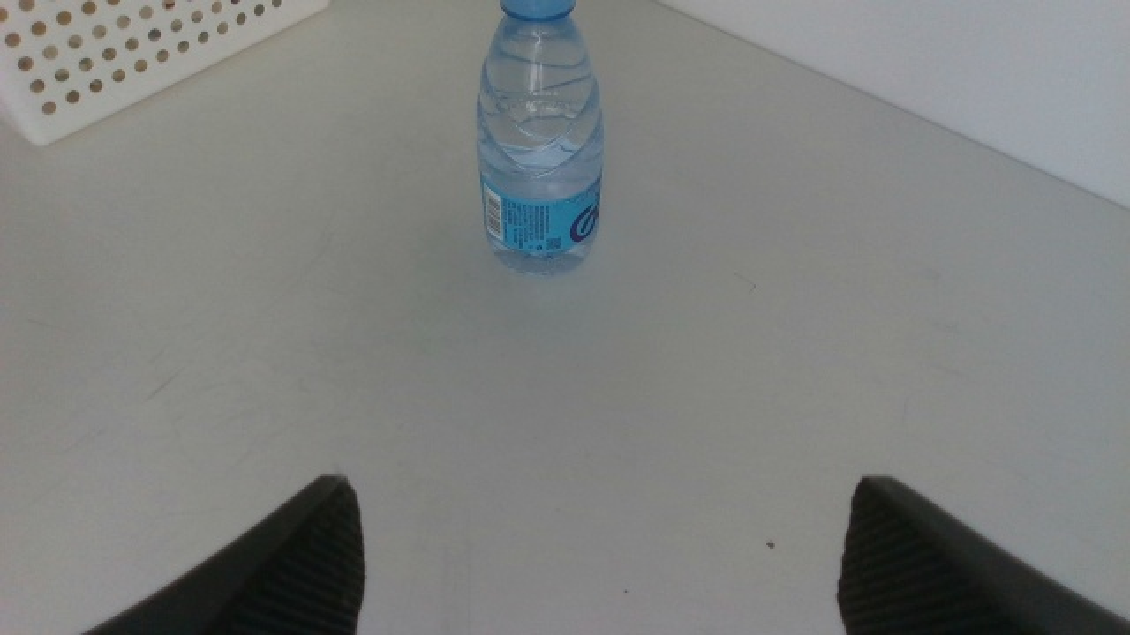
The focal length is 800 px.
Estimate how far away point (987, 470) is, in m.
0.383
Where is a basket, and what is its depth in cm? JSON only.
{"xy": [92, 52], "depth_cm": 49.5}
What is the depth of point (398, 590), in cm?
34.6
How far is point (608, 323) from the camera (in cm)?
44.0
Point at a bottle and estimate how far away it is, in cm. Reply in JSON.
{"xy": [539, 94], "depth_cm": 36.5}
